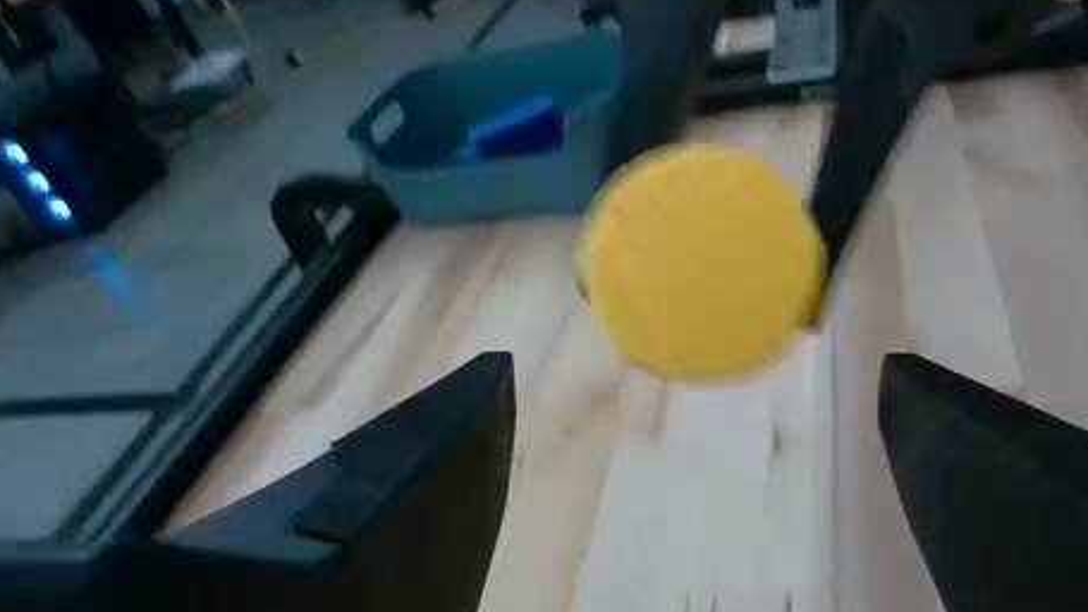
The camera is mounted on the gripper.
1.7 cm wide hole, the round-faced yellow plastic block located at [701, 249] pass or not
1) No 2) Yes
1
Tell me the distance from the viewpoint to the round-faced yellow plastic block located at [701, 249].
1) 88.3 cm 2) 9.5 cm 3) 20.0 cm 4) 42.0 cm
2
